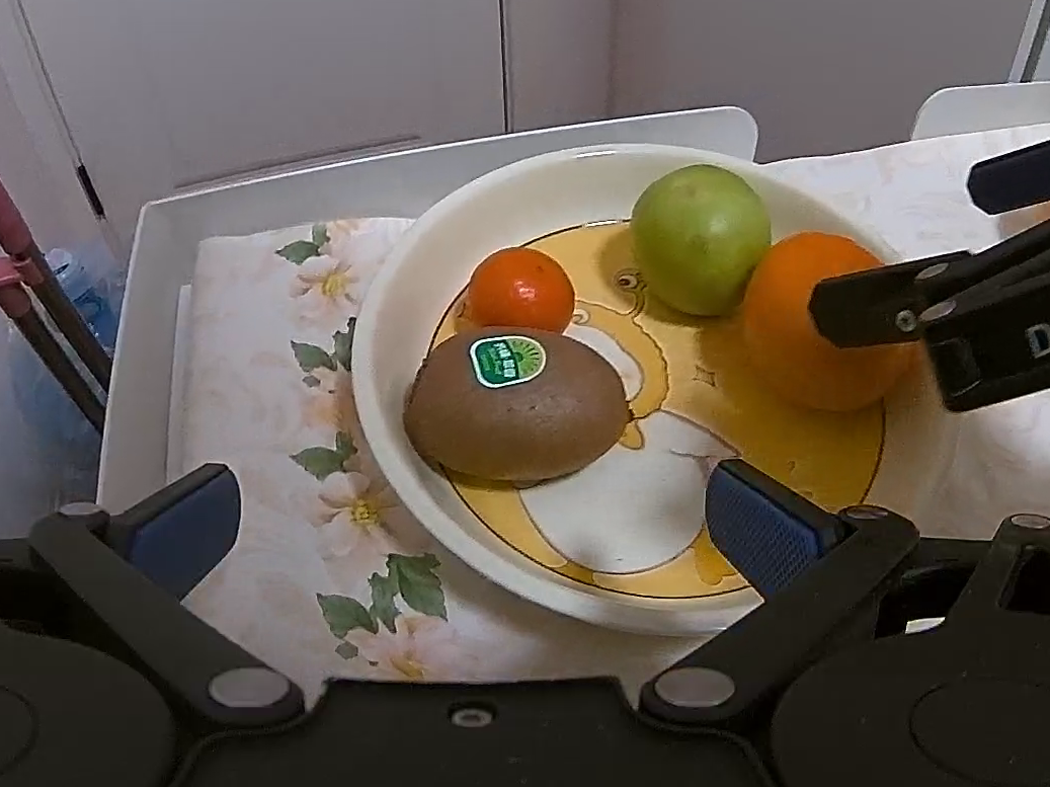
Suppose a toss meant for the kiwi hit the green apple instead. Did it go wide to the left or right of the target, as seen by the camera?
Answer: right
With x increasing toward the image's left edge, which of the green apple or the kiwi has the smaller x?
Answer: the green apple
